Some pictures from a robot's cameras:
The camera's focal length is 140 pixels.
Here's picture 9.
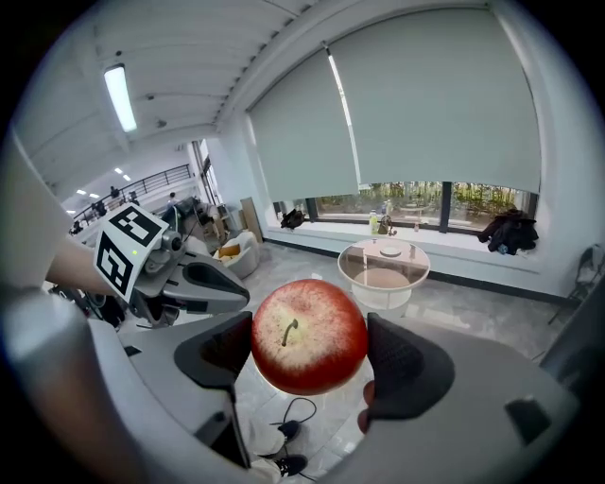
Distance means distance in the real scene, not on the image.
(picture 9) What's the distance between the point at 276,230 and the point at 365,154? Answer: 6.7ft
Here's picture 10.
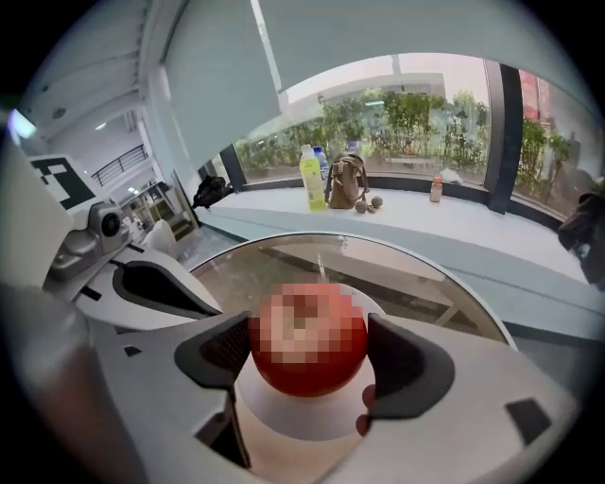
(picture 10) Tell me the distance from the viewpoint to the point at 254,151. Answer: 3.7ft
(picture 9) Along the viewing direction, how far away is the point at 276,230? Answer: 9.3ft
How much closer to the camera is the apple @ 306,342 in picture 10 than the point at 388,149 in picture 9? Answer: 3.7ft
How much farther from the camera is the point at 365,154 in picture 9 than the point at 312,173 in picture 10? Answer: 2.9ft
